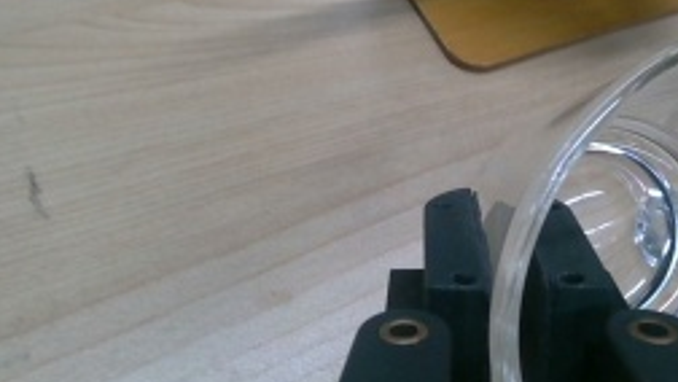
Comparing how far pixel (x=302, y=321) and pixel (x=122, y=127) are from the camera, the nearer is pixel (x=302, y=321).
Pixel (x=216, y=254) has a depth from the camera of 0.18 m.
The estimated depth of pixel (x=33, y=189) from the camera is 0.19 m.
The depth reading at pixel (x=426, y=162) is 0.20 m.
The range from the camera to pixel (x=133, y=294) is 0.17 m.
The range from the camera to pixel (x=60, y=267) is 0.18 m.
